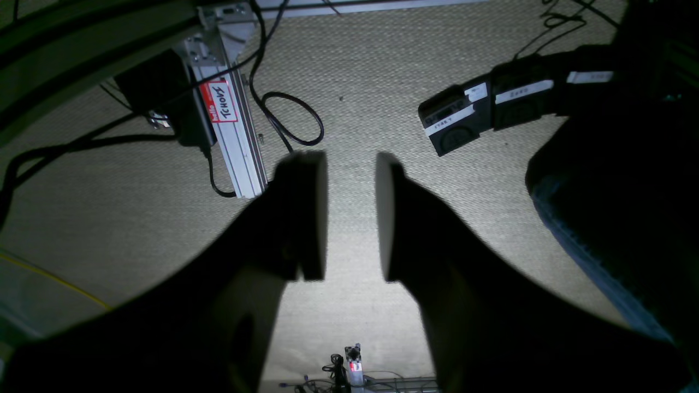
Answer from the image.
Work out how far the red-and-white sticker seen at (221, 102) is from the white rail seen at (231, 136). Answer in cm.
Close to 7.1cm.
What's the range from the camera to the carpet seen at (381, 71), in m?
Its depth is about 0.591m.
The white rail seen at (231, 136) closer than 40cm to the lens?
no
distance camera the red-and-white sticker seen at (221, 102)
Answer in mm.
That's 570mm.
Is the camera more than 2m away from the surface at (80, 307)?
no
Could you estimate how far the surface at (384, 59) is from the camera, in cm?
Roughly 57.7cm.
